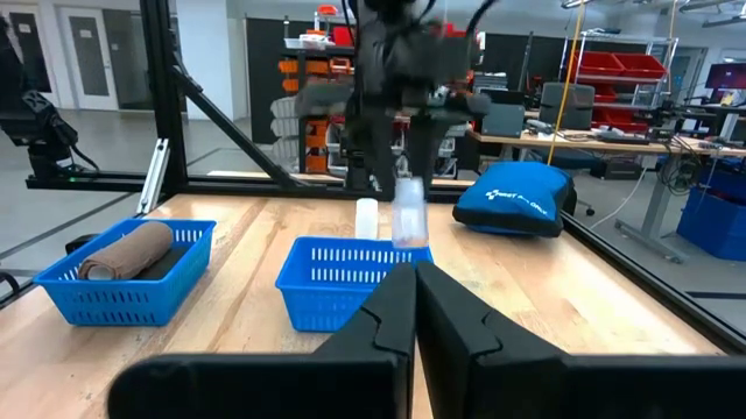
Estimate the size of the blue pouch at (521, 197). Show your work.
Real size ≈ 16.8 cm
Opposite edges: (463, 193), (564, 201)
Size in the image = √((564 - 463)² + (201 - 193)²) = 101 px
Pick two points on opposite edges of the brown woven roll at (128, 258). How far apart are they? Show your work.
Real size ≈ 3.7 cm
Opposite edges: (118, 241), (137, 273)
Size in the image = √((137 - 118)² + (273 - 241)²) = 37 px
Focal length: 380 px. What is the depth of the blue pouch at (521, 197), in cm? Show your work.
Distance from the camera = focal length × real size / size in the image = 380 × 16.8 / 101 = 63.2 cm
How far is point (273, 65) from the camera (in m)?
3.459
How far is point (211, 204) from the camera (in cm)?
69.0
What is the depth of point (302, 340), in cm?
35.4
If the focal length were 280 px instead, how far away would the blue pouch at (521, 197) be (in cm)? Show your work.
Distance from the camera = focal length × real size / size in the image = 280 × 16.8 / 101 = 46.6 cm
